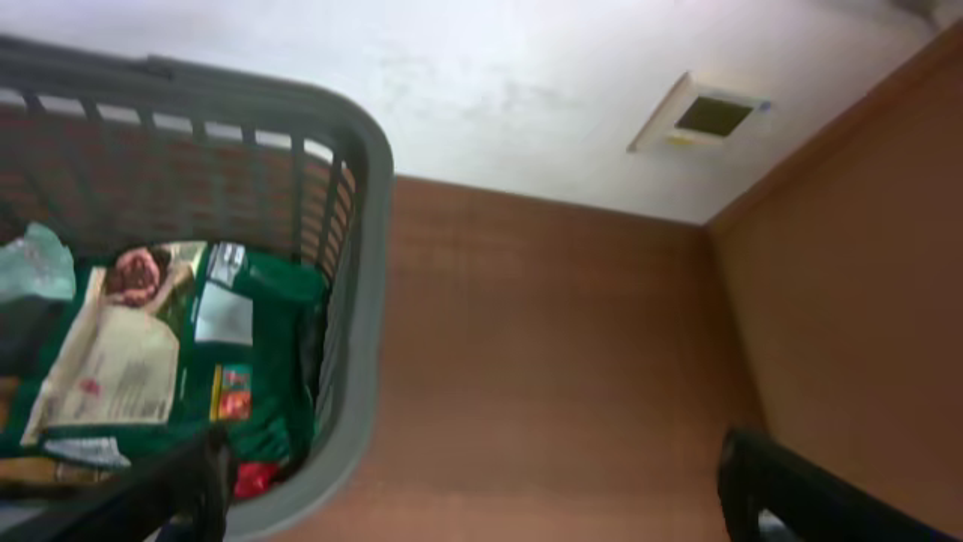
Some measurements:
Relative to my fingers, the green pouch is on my left.
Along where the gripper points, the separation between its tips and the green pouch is 25.9 cm.
